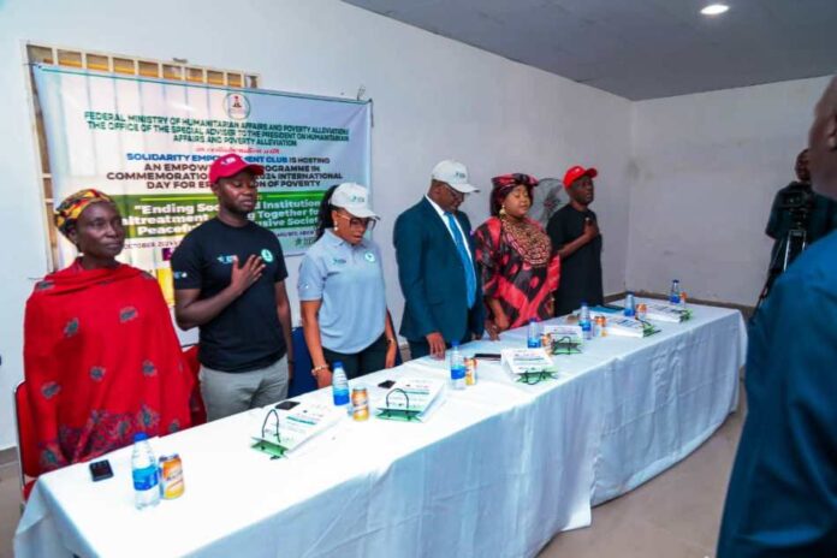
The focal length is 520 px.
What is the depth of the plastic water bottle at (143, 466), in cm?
106.2
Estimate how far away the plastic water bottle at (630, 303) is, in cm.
268.4
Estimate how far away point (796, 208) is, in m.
3.58
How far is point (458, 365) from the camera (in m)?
1.70
